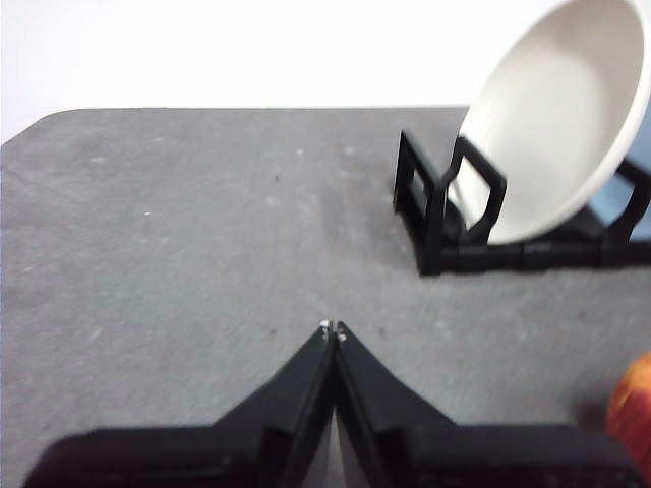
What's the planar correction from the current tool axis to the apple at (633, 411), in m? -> 0.132 to the right, 0.068 down
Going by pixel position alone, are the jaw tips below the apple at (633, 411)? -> no
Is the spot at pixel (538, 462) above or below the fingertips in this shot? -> below
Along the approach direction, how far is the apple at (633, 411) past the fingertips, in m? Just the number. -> 0.050
